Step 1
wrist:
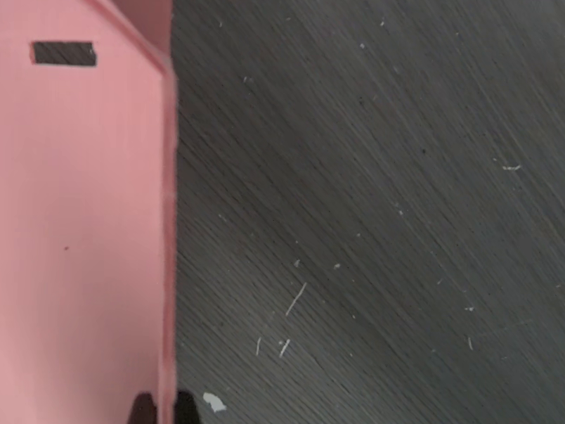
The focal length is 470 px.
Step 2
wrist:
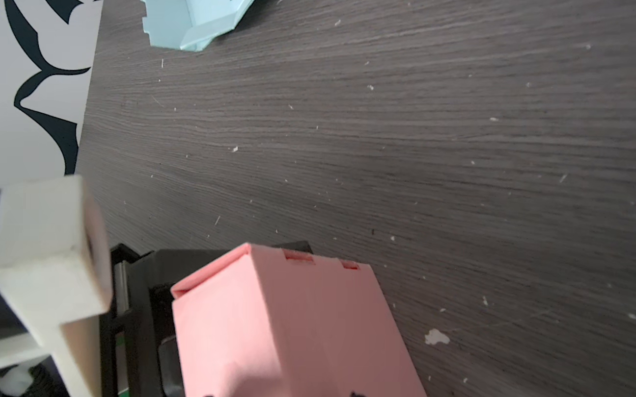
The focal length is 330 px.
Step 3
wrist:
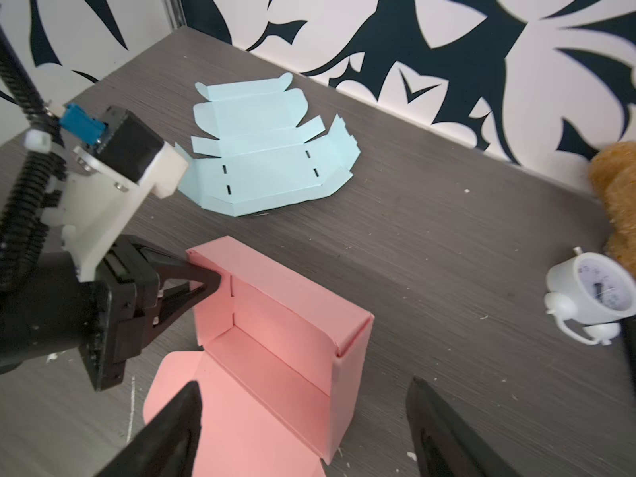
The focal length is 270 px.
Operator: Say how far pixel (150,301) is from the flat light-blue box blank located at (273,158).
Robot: Around 13.3 inches
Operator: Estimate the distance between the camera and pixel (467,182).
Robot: Around 19.0 inches
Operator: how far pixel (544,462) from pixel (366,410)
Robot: Around 7.7 inches
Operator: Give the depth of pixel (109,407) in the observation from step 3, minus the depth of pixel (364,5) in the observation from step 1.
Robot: 2.3 inches
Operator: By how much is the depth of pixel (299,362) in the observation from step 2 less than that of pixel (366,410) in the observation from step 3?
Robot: 8.1 inches
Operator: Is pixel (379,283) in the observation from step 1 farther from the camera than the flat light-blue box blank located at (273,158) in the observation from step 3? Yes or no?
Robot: No
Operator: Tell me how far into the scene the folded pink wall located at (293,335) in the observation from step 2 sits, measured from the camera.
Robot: Around 3.9 inches
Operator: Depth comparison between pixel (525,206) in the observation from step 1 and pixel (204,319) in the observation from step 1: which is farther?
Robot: Pixel (525,206) in the observation from step 1
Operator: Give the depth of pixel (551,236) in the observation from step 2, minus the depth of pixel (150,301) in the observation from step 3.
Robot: -1.0 inches
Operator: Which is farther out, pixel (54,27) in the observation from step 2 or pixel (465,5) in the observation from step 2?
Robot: Pixel (54,27) in the observation from step 2
